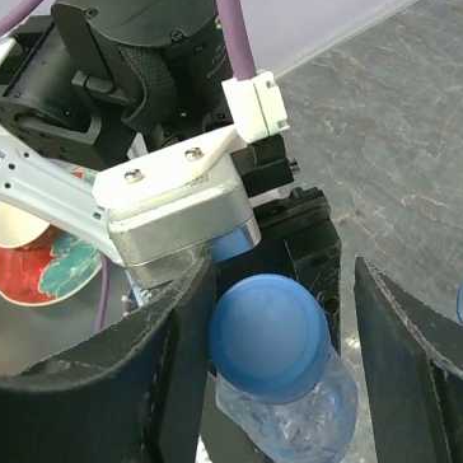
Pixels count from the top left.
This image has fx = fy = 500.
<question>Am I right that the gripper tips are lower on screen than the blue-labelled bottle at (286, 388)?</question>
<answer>no</answer>
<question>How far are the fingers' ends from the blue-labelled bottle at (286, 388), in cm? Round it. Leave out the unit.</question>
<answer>4</answer>
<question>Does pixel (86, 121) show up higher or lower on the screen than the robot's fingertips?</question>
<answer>higher</answer>
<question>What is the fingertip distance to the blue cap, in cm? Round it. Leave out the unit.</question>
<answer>3</answer>
